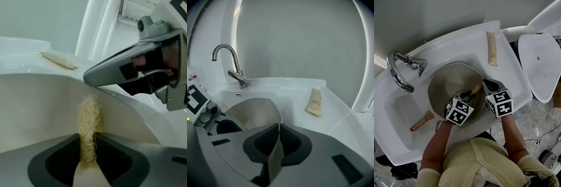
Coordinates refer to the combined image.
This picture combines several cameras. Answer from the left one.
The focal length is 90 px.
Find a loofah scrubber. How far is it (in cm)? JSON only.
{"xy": [88, 117], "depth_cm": 10.9}
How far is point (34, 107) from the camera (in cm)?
14.7
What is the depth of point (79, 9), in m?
0.763
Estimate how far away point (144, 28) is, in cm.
9.9
